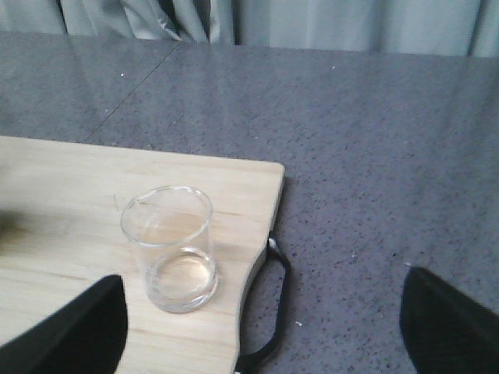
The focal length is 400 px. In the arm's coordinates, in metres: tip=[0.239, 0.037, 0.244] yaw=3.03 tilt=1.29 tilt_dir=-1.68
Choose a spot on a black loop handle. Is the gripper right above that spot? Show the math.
Black loop handle: pixel (273, 314)
Where the gripper would land: below the picture
Gap right in the picture ≈ -0.002 m
Gap up in the picture ≈ 0.085 m
Picture right, in the arm's axes = (cos(yaw), sin(yaw)) = (cos(3.03), sin(3.03)) = (-0.994, 0.111)
Picture up, in the arm's axes = (-sin(yaw), cos(yaw)) = (-0.111, -0.994)
Move = gap right × picture right + gap up × picture up = -0.002 × (-0.994, 0.111) + 0.085 × (-0.111, -0.994) = (-0.007, -0.085) m
New position = tip + move = (0.239, 0.037) + (-0.007, -0.085) = (0.232, -0.048) m
Distance to move = √((-0.007)² + (-0.085)²) = 0.085 m
Lined up (within 0.02 m)? 0.085 ≥ 0.02, so no
